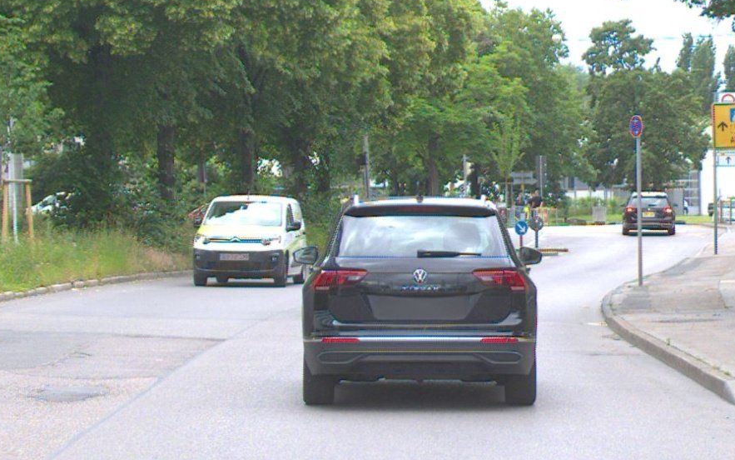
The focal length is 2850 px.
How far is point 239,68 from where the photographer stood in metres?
73.3

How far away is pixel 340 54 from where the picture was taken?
215 feet

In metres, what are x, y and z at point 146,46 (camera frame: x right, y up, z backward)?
(-4.65, 3.83, -60.31)

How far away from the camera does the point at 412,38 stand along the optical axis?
3065 inches

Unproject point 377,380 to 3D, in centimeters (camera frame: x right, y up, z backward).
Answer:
(7, -109, -2091)

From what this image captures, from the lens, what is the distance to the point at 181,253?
61279mm

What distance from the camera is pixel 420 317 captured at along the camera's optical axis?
69.0ft

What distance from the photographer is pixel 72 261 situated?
5208cm

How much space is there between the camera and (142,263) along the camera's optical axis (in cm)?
5702

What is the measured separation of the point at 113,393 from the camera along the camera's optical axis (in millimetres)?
25021

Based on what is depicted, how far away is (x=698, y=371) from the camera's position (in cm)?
2759

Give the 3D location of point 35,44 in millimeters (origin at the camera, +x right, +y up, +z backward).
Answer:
(-6672, 3707, -57665)

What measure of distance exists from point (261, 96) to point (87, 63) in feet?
40.1

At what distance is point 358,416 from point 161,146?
56900mm
